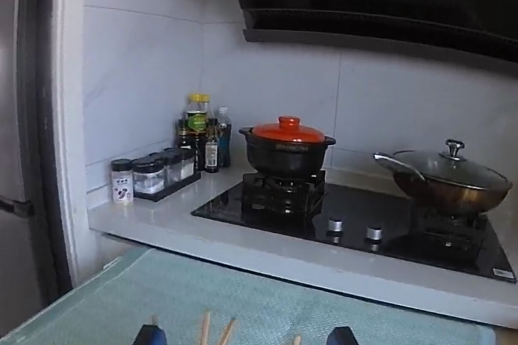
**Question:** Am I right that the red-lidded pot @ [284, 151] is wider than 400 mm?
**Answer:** nope

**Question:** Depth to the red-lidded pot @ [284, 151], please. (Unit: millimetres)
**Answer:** 942 mm

